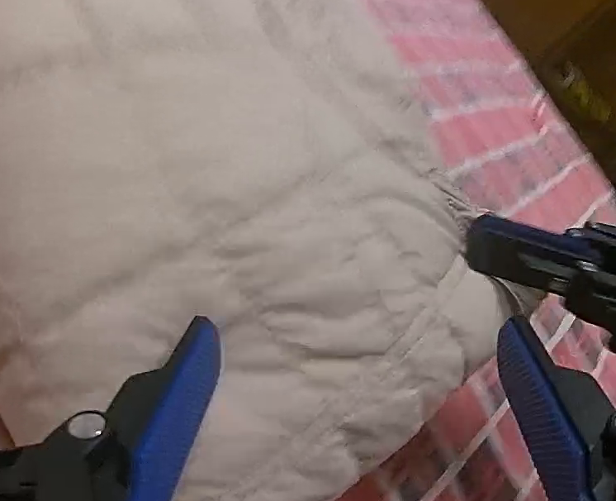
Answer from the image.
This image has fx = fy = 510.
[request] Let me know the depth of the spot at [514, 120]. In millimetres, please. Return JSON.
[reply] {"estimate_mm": 482}
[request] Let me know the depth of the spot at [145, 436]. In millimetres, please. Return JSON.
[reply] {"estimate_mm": 86}
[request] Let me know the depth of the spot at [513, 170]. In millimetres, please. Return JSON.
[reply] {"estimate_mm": 421}
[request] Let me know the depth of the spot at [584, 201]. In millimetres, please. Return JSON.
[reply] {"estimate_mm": 479}
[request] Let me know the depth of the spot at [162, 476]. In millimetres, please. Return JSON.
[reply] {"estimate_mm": 88}
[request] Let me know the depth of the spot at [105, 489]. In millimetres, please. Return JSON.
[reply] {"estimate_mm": 73}
